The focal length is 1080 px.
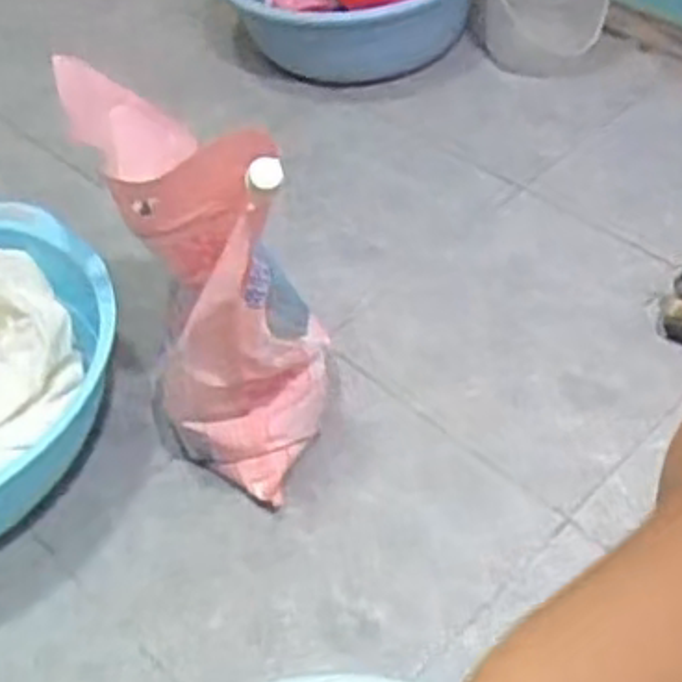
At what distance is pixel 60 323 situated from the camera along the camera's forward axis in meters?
0.979

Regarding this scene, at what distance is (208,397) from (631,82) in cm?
70.9

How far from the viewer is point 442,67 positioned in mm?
1354

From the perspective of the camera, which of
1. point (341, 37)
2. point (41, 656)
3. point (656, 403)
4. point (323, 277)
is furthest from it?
point (341, 37)

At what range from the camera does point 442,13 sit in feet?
4.224

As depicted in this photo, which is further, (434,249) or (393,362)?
(434,249)

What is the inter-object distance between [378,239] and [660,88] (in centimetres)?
42.1

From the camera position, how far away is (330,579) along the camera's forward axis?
34.36 inches

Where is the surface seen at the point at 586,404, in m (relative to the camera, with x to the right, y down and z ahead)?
(0.221, 0.058, 0.959)

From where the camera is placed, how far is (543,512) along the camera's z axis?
0.886m

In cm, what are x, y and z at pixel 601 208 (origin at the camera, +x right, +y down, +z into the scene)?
(28.4, -14.4, 115.4)

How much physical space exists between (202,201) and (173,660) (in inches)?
13.65

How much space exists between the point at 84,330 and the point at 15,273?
0.319 ft

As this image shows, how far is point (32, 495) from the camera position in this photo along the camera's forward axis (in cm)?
89.9

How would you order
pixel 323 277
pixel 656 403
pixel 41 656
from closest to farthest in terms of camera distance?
pixel 41 656 < pixel 656 403 < pixel 323 277

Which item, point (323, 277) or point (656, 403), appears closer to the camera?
point (656, 403)

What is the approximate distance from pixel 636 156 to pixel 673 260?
0.184 m

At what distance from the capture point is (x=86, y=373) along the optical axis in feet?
3.104

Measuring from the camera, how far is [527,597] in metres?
0.833

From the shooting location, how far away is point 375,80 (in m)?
1.344

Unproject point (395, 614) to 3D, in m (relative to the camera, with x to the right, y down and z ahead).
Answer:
(0.043, 0.210, 0.842)

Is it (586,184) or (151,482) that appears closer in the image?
(151,482)

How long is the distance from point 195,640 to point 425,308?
38.7 cm
